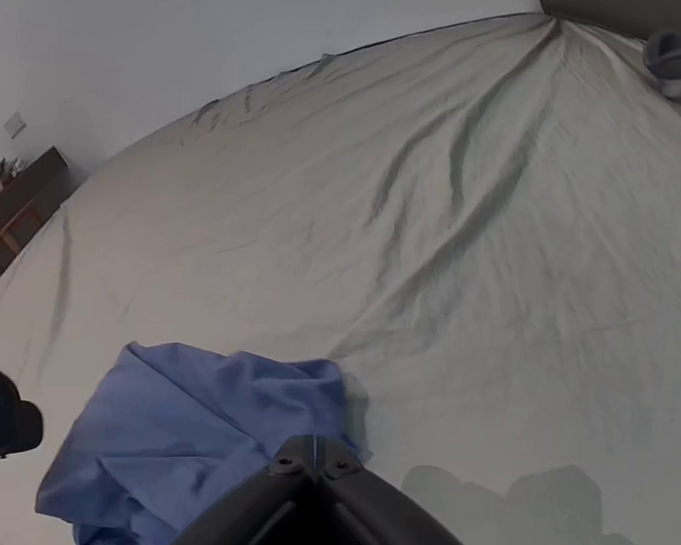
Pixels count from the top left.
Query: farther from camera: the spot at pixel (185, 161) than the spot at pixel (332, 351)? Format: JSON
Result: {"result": true}
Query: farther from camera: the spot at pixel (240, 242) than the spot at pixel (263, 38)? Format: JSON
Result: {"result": false}
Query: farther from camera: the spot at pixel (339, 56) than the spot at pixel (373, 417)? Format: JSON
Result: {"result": true}
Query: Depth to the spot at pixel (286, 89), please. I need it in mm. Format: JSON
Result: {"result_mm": 1009}
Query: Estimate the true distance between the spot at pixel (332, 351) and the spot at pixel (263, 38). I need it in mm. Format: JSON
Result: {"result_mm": 1319}
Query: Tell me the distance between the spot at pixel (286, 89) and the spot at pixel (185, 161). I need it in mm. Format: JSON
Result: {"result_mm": 390}
